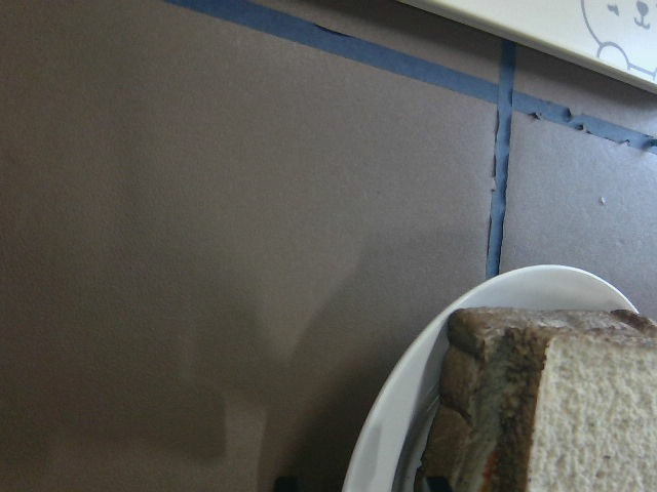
The range from the camera to the spot at pixel (544,342) is 6.1 inches.
Depth-wise, of the spot at pixel (561,27) and the spot at pixel (277,364), the nearer is the spot at pixel (277,364).
Looking through the camera, the spot at pixel (517,278) is about 7.7 inches away.
The distance separating the spot at pixel (544,342) and the spot at pixel (561,27) is roughly 7.3 inches.
The direct distance between the spot at pixel (210,433) and the spot at pixel (517,278) works out to 5.2 inches.
The distance between the lens and the spot at pixel (210,433) is 6.8 inches.
Seen from the camera, the spot at pixel (620,466) lies at a depth of 7.0 inches.
